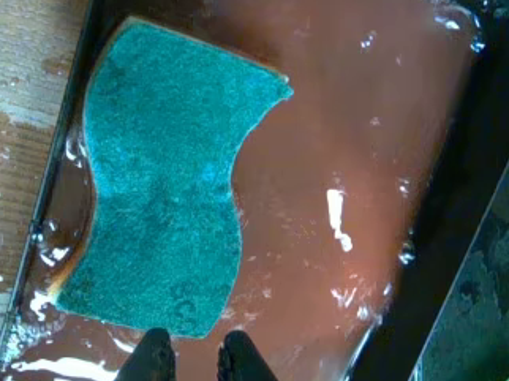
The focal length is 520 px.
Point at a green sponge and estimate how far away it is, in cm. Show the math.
Position in the image: (180, 97)
Edge pixels: (119, 323), (204, 43)
Apparent span = sqrt((204 - 119)^2 + (323 - 43)^2) = 293 px
True span: about 11.3 cm
Depth = focal length * true span / apparent span = 520 * 11.3 / 293 = 20.1 cm
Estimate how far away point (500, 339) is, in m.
0.305
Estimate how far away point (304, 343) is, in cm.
26.2
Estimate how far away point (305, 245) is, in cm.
24.7
